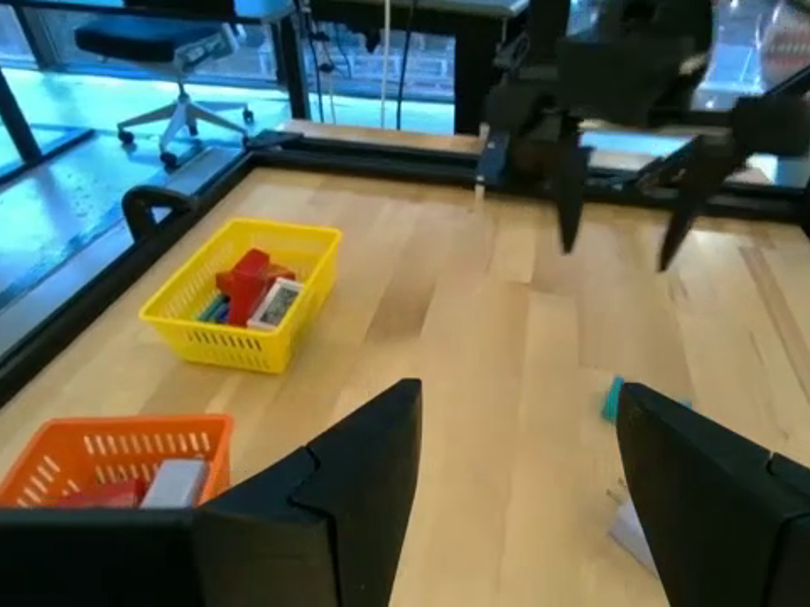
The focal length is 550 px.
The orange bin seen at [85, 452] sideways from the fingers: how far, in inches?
9.9 inches left
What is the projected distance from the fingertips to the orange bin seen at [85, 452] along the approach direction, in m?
0.190 meters
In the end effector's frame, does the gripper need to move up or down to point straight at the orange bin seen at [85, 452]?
down
